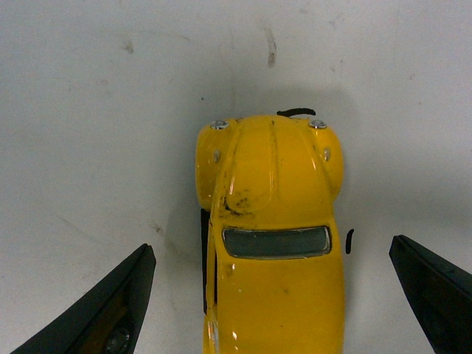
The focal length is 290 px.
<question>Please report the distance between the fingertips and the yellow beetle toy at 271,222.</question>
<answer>20 mm</answer>
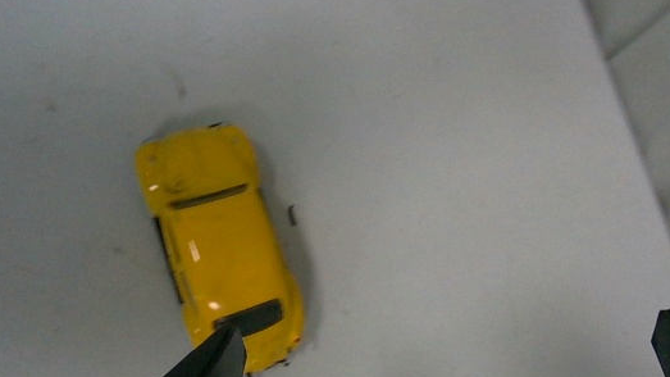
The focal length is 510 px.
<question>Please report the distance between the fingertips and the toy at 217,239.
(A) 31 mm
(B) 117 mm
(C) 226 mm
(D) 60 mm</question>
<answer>B</answer>
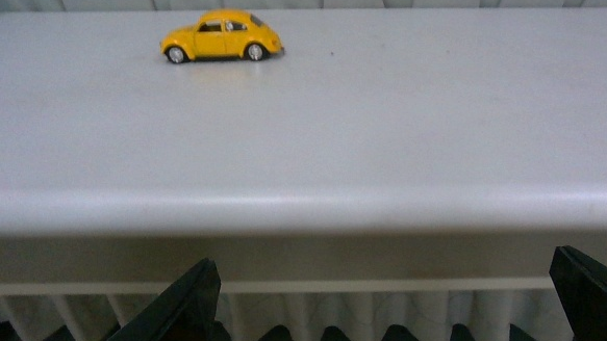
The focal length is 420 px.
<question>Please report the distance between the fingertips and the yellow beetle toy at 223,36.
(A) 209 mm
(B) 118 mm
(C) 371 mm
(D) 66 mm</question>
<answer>C</answer>
